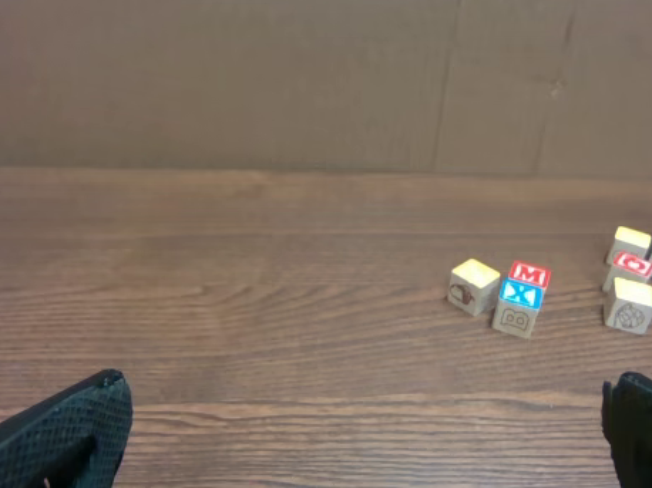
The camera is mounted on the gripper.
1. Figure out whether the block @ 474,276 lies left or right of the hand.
right
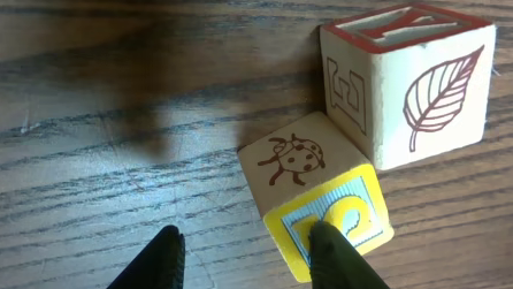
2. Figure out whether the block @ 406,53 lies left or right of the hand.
right
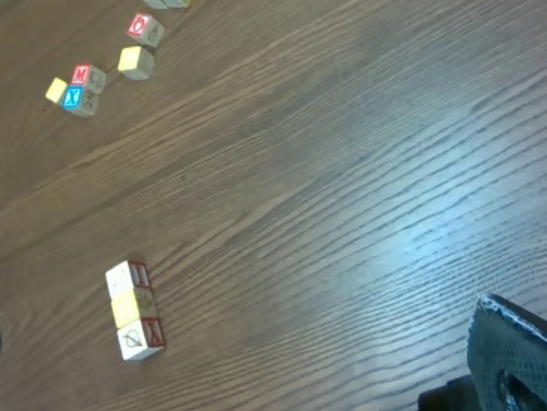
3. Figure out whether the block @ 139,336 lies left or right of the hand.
left
